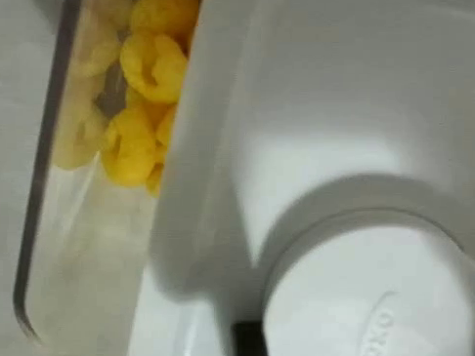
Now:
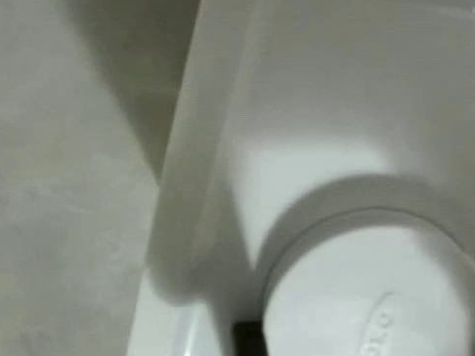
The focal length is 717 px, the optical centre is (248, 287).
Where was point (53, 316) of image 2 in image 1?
out of view
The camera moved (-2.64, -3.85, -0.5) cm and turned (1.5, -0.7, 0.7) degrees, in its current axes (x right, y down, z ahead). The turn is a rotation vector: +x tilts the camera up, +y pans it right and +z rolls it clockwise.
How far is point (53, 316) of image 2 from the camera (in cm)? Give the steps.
In image 1: out of view, so can't triangulate
Depth ≈ 37.4 cm
